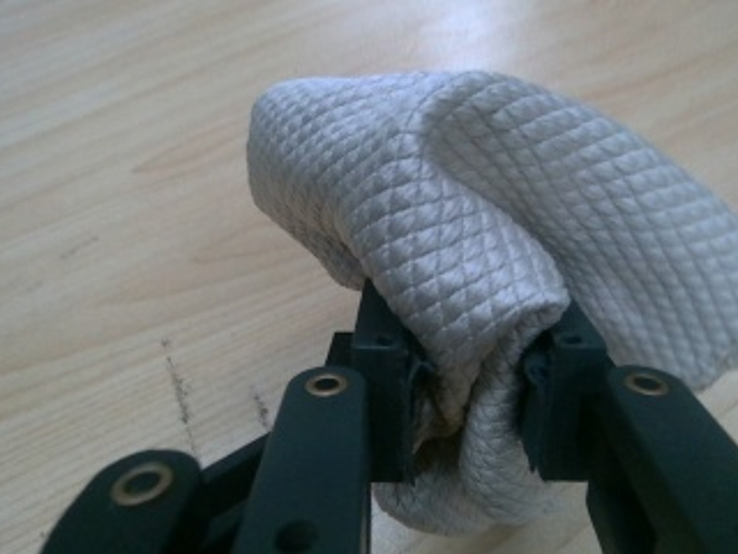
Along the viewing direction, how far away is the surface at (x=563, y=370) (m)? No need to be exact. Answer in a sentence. The surface at (x=563, y=370) is at a depth of 0.07 m.
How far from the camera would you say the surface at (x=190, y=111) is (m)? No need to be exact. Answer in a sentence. The surface at (x=190, y=111) is at a depth of 0.22 m.
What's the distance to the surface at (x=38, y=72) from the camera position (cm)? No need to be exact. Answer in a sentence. The camera is separated from the surface at (x=38, y=72) by 25 cm.
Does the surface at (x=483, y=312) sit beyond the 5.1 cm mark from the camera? Yes.
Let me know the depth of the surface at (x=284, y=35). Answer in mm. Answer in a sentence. The surface at (x=284, y=35) has a depth from the camera of 242 mm.
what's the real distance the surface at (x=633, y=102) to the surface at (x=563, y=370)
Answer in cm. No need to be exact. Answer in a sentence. The distance of the surface at (x=633, y=102) from the surface at (x=563, y=370) is about 17 cm.
